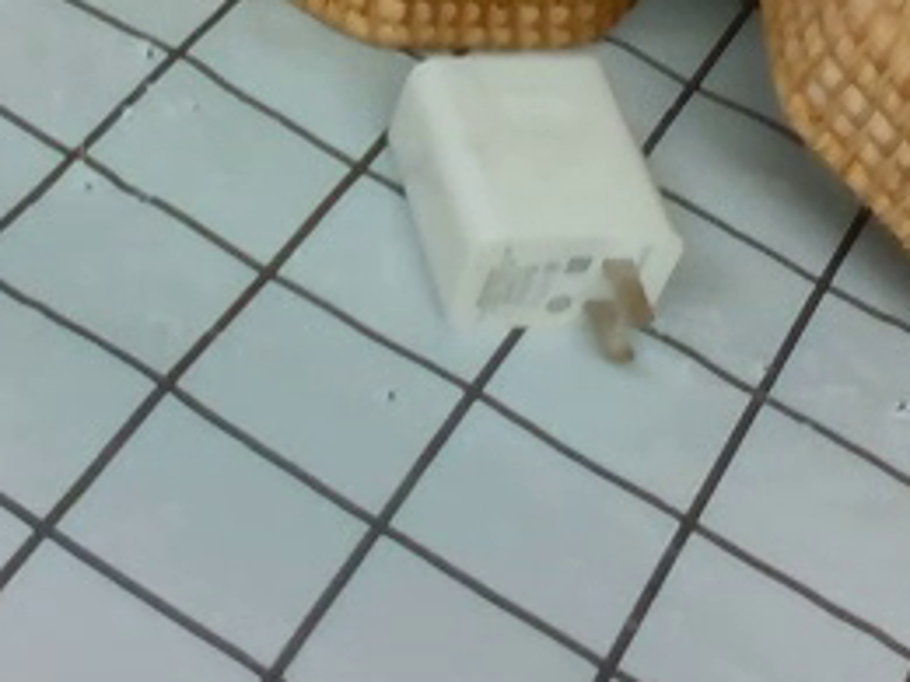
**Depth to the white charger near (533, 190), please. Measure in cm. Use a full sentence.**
Looking through the camera, the white charger near (533, 190) is about 42.5 cm away.

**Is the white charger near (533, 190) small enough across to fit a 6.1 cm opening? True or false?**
True.

